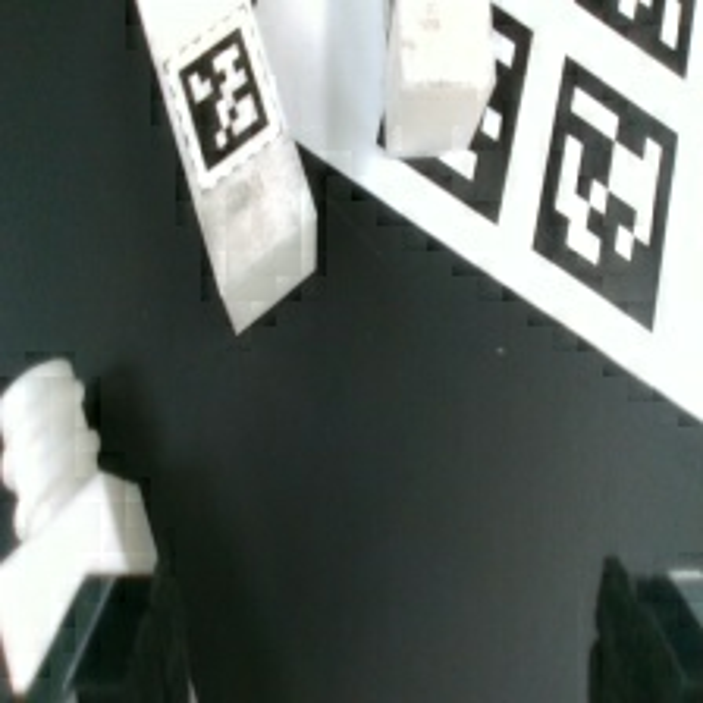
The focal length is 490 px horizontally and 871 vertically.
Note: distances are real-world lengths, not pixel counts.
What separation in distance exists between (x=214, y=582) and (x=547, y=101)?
15.2 centimetres

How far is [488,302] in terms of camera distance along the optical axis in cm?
17.6

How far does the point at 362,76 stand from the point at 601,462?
0.376 ft

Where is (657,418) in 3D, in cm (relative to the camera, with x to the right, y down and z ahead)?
(10.7, 1.5, 17.8)

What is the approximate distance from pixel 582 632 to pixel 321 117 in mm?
134

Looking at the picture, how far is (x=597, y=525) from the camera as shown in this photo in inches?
6.73

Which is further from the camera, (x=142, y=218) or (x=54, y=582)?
(x=142, y=218)

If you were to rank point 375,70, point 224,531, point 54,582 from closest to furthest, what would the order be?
point 54,582
point 224,531
point 375,70

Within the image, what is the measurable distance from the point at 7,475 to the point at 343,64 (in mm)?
128

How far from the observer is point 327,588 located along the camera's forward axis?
0.16 meters

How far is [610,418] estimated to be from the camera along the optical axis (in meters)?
0.18

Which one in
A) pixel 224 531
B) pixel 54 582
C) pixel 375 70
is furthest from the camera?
pixel 375 70

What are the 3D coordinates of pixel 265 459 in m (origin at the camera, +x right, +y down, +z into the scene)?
(-0.030, 0.021, 0.162)

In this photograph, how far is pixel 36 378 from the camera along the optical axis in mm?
134

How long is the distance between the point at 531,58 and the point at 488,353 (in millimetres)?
68

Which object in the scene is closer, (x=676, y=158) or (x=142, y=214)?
(x=142, y=214)

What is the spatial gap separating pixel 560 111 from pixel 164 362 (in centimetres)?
15.1

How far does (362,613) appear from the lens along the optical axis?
160mm

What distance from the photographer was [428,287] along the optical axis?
17.5cm

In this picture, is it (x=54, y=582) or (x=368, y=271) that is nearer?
(x=54, y=582)

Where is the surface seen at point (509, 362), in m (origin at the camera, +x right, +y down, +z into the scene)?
(0.054, 0.003, 0.175)

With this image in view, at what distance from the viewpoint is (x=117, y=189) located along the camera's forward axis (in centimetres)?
16.8

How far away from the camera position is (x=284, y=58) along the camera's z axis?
0.18 m
